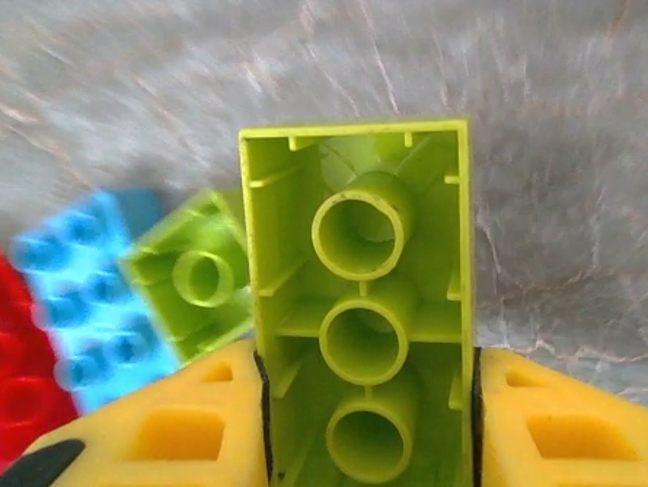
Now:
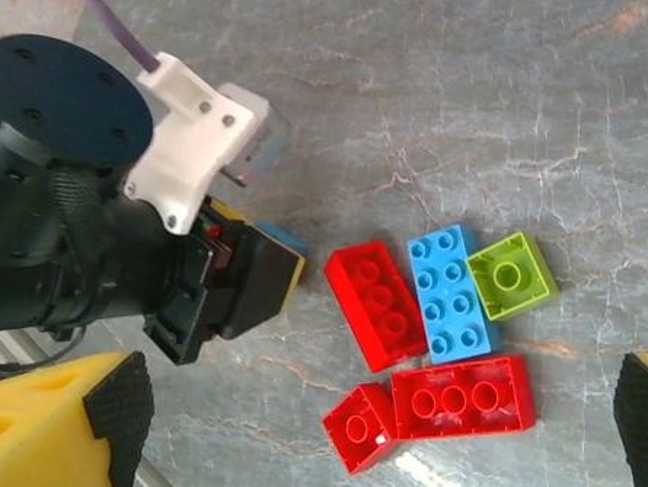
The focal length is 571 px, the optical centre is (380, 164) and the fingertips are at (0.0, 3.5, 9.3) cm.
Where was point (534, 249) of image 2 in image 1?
[245, 216]
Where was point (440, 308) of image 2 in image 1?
[98, 360]
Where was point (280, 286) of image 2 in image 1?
out of view
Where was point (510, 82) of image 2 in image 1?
out of view
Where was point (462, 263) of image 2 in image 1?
[121, 267]
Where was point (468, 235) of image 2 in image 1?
[139, 203]
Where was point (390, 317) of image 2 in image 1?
[13, 389]
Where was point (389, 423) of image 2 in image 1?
out of view
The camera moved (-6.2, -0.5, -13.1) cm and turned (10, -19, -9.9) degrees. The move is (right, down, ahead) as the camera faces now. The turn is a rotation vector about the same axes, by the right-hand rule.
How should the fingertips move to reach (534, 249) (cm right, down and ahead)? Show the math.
Same point in image 1: (245, 216)
Lens distortion: small
Corrected for the turn = (245, 216) rotated by (-10, 19, 9.9) degrees = (420, 309)
Shift in x = 420 − 534 = -114 px
Pixels from centre = 420 − 380 = 40 px
Depth = (focal length × move right − pixels from centre × move ahead) / shift = (571 × (-6.2) − 40 × (-13.1)) / (-114) = (-3540.2 − (-524)) / (-114) = -3016.2 / (-114) = 26.5 cm
Right of the camera = (x − centre x) × depth / focal length = (534 − 380) × 26.5 / 571 = 7.1 cm
Down from the camera = (y − centre y) × depth / focal length = (249 − 164) × 26.5 / 571 = 3.9 cm
Offset = (right, down, depth) − fingertips = (7.1, 3.9, 26.5) − (0.0, 3.5, 9.3) = (7.1, 0.4, 17.2) cm
Would the fingertips close on that exact spot? no
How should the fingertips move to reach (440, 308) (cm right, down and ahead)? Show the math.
Same point in image 1: (98, 360)
Lens distortion: small
Corrected for the turn = (98, 360) rotated by (-10, 19, 9.9) degrees = (260, 416)
Shift in x = 260 − 440 = -180 px
Pixels from centre = 260 − 380 = -120 px
Depth = (focal length × move right − pixels from centre × move ahead) / shift = (571 × (-6.2) − (-120) × (-13.1)) / (-180) = (-3540.2 − 1572) / (-180) = -5112.2 / (-180) = 28.4 cm
Right of the camera = (x − centre x) × depth / focal length = (440 − 380) × 28.4 / 571 = 3.0 cm
Down from the camera = (y − centre y) × depth / focal length = (308 − 164) × 28.4 / 571 = 7.2 cm
Offset = (right, down, depth) − fingertips = (3.0, 7.2, 28.4) − (0.0, 3.5, 9.3) = (3.0, 3.7, 19.1) cm
Would the fingertips close on that exact spot? no
